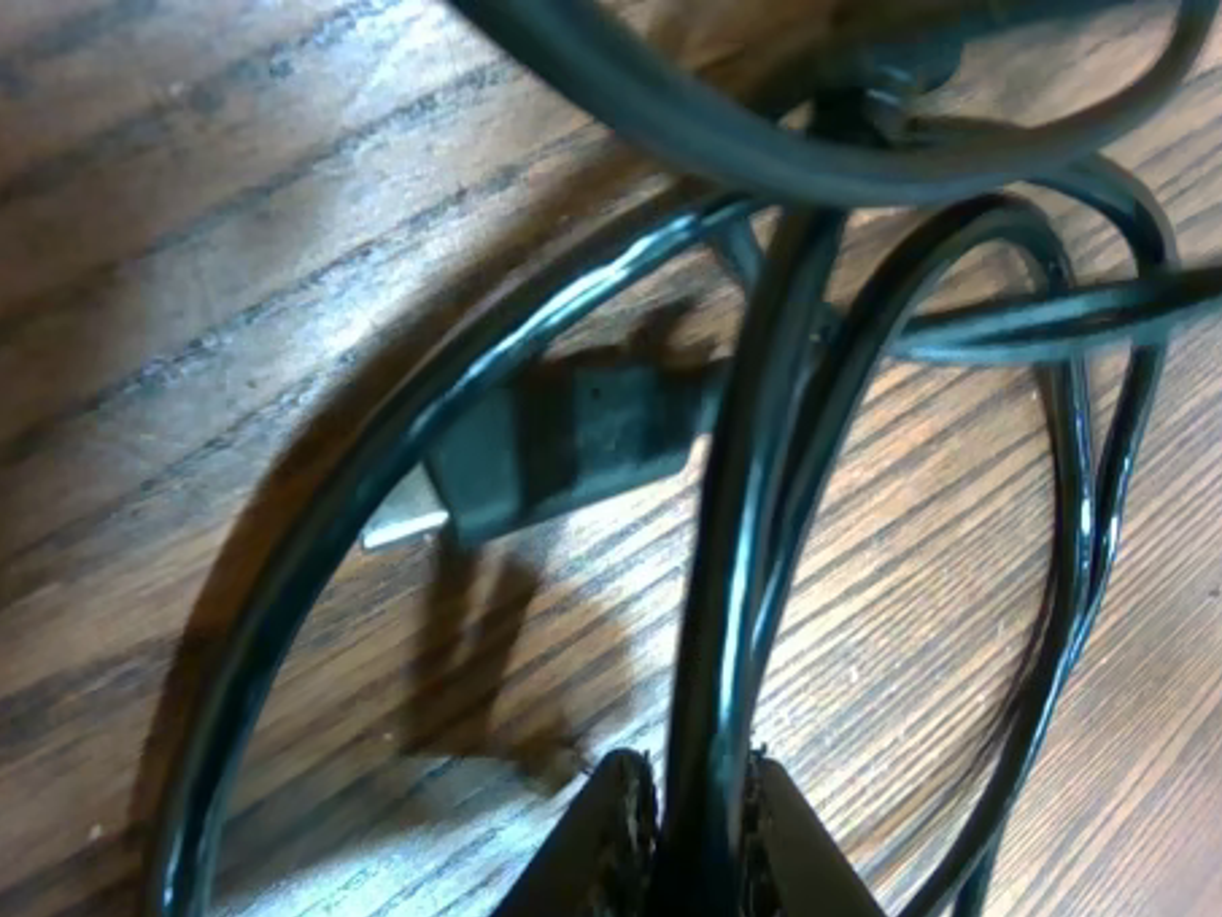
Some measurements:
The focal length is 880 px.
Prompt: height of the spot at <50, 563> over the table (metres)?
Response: 0.000

